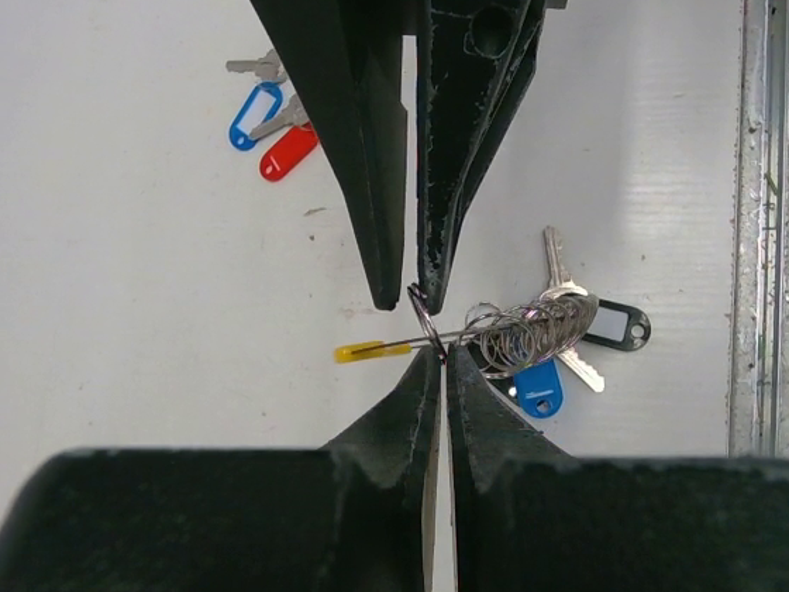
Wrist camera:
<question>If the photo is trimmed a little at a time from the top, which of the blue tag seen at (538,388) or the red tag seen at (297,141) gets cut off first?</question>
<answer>The red tag.</answer>
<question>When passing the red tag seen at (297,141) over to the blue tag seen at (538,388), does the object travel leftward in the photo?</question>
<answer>No.</answer>
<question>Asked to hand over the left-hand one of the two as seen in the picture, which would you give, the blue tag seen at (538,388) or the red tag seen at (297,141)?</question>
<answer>The red tag.</answer>
